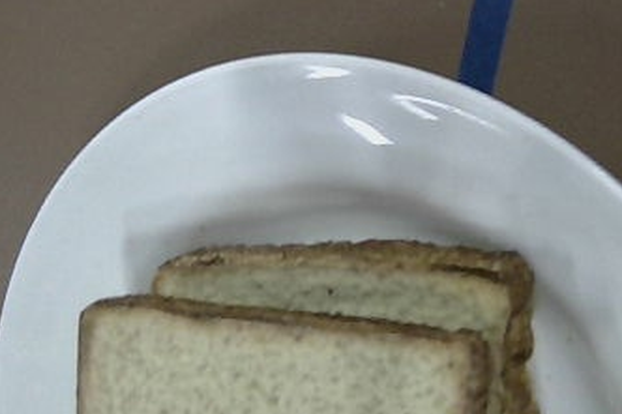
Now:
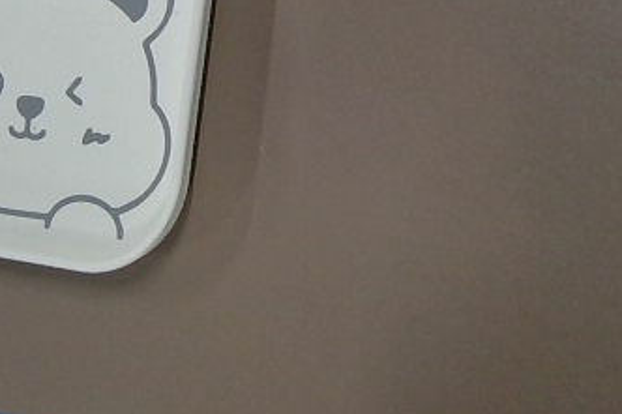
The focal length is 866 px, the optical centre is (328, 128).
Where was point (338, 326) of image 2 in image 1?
out of view
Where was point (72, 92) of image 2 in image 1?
out of view
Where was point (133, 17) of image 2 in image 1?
out of view
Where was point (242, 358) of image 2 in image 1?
out of view
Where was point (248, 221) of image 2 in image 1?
out of view
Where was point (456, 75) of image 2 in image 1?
out of view
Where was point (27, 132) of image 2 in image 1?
out of view
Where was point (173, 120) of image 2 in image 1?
out of view
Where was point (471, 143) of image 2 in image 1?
out of view
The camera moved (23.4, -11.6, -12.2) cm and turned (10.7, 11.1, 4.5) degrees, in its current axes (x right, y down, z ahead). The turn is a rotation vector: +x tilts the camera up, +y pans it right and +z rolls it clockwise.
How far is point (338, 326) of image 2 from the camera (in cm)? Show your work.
In image 1: out of view, so can't triangulate
Depth ≈ 27.7 cm
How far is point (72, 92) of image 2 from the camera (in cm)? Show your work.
In image 1: out of view, so can't triangulate
Depth ≈ 31.4 cm
